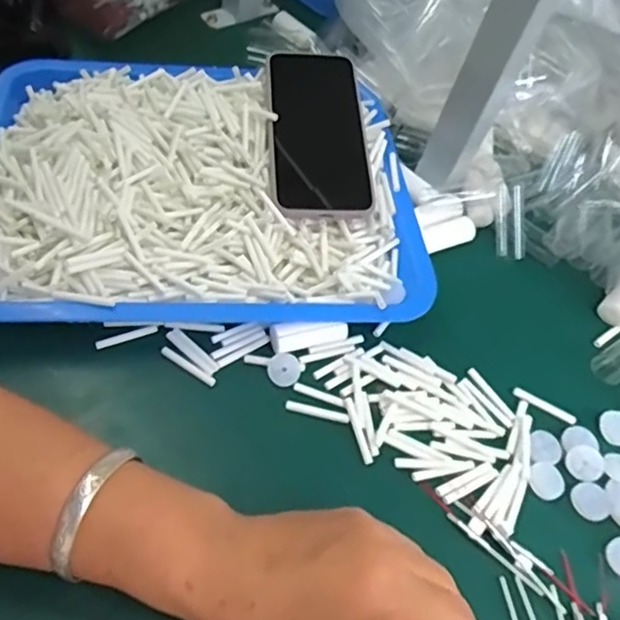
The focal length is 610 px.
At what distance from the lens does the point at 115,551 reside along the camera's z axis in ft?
0.915

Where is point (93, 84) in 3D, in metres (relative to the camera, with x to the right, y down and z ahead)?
(-0.170, -0.177, 0.445)

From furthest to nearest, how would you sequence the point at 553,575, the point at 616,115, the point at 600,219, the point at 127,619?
the point at 616,115 > the point at 600,219 > the point at 553,575 > the point at 127,619

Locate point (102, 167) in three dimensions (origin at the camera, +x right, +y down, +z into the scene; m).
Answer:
(-0.147, -0.100, 0.409)

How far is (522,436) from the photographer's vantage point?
415 millimetres

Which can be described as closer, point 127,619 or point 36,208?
point 127,619

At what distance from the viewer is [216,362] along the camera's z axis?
0.401 m

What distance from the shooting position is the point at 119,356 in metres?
0.392

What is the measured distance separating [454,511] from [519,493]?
0.043 meters

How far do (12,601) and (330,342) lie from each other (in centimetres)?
23.0

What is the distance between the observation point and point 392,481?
0.386 m

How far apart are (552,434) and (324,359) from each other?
0.152 metres

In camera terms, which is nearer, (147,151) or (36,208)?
(36,208)

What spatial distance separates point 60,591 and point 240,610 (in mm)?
100

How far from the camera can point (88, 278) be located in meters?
0.381

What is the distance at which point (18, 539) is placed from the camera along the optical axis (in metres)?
0.285

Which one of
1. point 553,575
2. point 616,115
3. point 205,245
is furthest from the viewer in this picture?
point 616,115

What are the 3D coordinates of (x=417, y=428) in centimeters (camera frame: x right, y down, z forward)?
(6.6, 7.2, 40.5)

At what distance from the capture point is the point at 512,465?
0.403 metres

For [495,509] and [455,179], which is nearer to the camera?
[495,509]

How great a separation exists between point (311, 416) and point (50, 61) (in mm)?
354

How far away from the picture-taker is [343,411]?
401mm

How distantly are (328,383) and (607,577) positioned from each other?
0.185 metres
